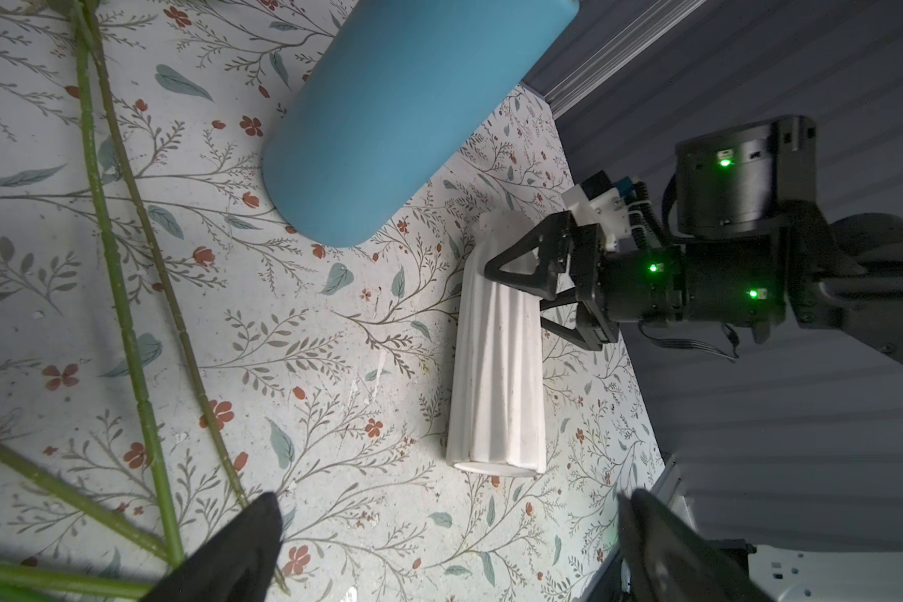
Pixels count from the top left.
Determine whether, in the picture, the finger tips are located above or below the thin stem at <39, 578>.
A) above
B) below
A)
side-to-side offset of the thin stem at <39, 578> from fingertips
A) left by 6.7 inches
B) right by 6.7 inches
A)
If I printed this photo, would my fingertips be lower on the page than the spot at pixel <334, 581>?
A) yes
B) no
B)
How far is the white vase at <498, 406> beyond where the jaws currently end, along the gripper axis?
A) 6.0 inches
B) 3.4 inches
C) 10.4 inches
A)
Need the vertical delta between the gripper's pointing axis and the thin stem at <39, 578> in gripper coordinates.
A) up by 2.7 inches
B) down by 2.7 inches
B)
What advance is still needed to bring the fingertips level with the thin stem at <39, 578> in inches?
0.9 inches.
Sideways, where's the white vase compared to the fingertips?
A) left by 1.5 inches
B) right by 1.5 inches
B)
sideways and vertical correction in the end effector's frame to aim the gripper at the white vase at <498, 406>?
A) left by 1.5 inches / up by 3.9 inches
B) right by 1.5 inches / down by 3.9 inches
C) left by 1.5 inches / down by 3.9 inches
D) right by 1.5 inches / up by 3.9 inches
B)
